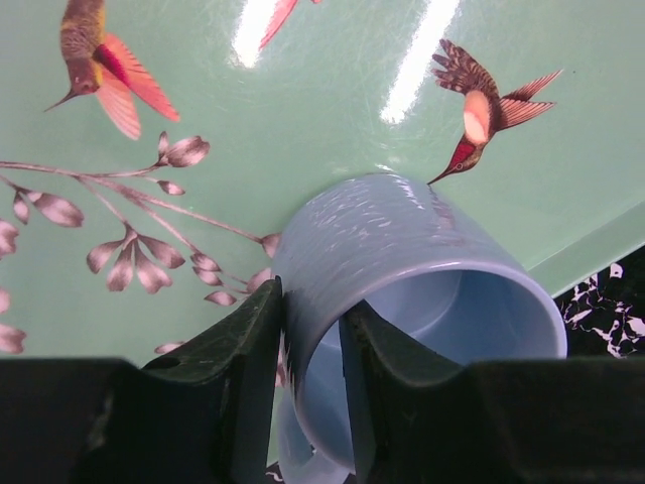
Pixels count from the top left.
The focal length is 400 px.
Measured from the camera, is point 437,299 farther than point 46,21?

yes

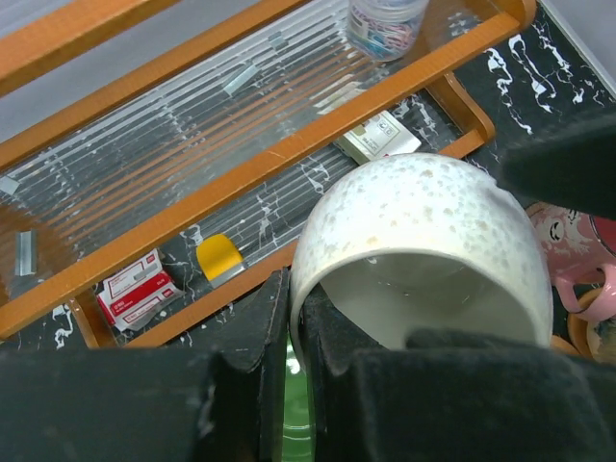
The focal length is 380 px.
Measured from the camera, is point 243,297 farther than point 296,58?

yes

